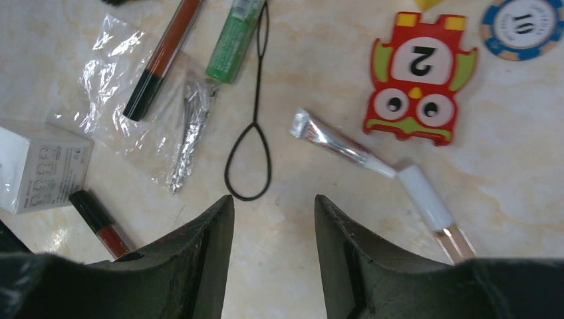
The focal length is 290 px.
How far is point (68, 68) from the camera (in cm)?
24.2
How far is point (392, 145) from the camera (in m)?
0.177
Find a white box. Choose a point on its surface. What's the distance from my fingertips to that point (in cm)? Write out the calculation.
Where the fingertips would meet: at (274, 201), depth ≈ 14.9 cm
White box: at (44, 153), depth ≈ 20.2 cm
Ahead = object depth − fingertip depth = 20.2 − 14.9 = 5.3 cm
Right of the fingertips ≈ -16.6 cm
Down from the fingertips ≈ -2.6 cm
Total distance = √(ahead² + right² + down²) = √(5.3² + (-16.6)² + (-2.6)²) = 17.6 cm
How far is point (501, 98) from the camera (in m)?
0.162
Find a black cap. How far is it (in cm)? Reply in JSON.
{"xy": [88, 207], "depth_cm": 22.6}
